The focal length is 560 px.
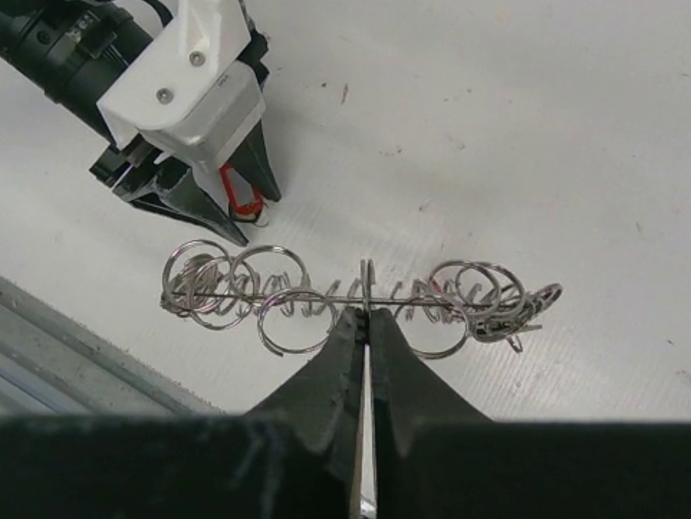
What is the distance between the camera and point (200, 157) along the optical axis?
222 mm

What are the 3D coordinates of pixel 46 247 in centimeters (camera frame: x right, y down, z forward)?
(-21.8, -0.8, 41.8)

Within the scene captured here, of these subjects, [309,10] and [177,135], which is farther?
[309,10]

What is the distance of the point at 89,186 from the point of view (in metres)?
0.417

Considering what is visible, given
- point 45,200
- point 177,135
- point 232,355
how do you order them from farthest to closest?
point 45,200
point 232,355
point 177,135

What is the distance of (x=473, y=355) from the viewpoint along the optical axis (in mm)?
360

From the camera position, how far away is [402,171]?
37.9 cm

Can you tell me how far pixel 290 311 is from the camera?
0.374 meters

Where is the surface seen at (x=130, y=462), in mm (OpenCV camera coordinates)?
(-13, 12, 33)

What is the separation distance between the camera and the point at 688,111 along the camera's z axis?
0.350 metres

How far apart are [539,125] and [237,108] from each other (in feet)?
0.742

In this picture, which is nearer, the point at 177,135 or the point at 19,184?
the point at 177,135

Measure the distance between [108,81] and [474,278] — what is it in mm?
240

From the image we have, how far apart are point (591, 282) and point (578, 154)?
3.33 inches

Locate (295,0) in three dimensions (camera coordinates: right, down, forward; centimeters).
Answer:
(-3.6, -18.7, 40.3)

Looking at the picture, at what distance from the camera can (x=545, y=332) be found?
35.3 cm

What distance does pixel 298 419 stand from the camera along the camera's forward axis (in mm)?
76

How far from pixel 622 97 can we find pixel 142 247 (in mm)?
346

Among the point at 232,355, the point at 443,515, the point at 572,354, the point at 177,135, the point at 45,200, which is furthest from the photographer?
the point at 45,200

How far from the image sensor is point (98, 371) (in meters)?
0.407

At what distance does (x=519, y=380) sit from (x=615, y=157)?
158mm

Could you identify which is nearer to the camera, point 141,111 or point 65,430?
point 65,430

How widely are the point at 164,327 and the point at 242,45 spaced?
0.237 m
